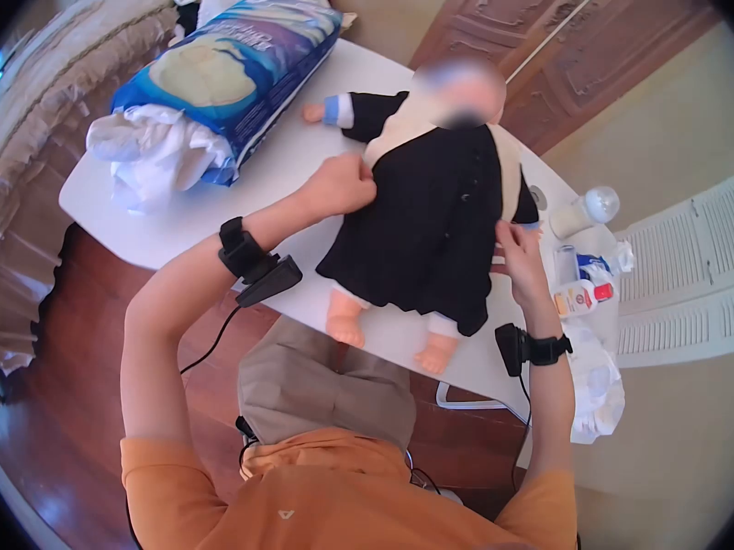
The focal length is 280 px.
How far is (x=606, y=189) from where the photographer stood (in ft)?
1.214

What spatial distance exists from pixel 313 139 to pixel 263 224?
0.223m

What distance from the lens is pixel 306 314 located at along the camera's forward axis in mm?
328

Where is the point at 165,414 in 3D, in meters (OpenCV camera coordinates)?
(-0.161, 0.111, 0.162)

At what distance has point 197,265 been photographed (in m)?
0.220

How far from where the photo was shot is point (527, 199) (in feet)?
1.353

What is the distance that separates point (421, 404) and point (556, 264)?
0.826 metres

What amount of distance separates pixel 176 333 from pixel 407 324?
0.838 feet

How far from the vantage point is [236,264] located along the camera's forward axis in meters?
0.233

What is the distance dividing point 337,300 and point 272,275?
8.0 cm

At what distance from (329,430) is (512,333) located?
30.6 centimetres

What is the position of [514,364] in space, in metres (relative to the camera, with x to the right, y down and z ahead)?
(0.191, 0.117, 0.320)

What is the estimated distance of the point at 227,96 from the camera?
21.9 centimetres

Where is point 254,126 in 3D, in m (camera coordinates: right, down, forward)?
(-0.130, -0.170, 0.273)

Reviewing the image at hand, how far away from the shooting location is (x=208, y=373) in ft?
2.761

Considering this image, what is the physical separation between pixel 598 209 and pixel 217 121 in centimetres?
61.0

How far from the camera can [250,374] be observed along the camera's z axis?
477mm

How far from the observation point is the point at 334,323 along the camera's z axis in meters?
0.302
